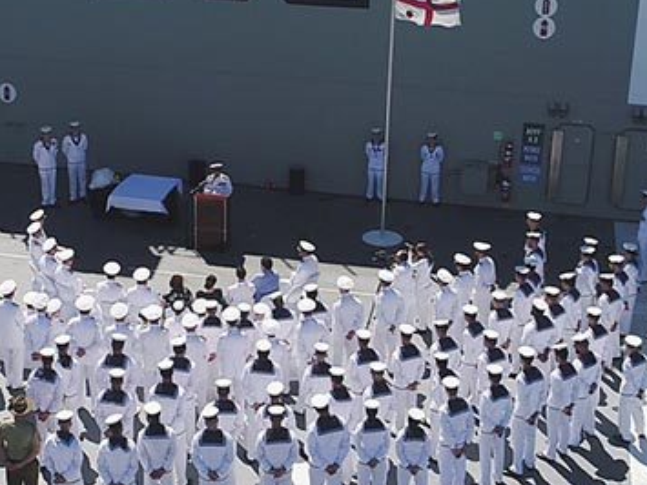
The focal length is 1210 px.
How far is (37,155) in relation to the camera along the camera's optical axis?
20327mm

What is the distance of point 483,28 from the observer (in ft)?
67.3

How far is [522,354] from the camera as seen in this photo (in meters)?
12.5

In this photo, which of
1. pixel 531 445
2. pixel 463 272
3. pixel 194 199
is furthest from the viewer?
pixel 194 199

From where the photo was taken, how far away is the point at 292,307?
15707 mm

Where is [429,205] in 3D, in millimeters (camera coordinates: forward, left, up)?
(21336, -1850, 658)

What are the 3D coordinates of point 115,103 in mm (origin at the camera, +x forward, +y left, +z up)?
(21864, 3795, 2547)

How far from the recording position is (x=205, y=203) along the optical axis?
18.6m

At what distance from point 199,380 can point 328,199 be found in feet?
29.1

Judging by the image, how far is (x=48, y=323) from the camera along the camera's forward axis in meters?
13.4

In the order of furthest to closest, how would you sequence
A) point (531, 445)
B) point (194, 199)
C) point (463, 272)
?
1. point (194, 199)
2. point (463, 272)
3. point (531, 445)

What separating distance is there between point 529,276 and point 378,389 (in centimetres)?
358

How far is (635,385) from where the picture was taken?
1333 cm

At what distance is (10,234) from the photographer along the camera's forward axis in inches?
752

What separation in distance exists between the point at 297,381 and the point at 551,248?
6698mm

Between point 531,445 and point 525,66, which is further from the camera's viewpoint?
point 525,66

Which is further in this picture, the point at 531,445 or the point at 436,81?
the point at 436,81

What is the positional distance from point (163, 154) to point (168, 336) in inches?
359

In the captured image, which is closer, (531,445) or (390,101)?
(531,445)

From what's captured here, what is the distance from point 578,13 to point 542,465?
959 cm

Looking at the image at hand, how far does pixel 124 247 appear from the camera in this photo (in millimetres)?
18852

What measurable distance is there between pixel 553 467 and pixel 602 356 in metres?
1.58

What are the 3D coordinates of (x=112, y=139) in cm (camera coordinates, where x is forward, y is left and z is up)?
(2203, 389, 189)
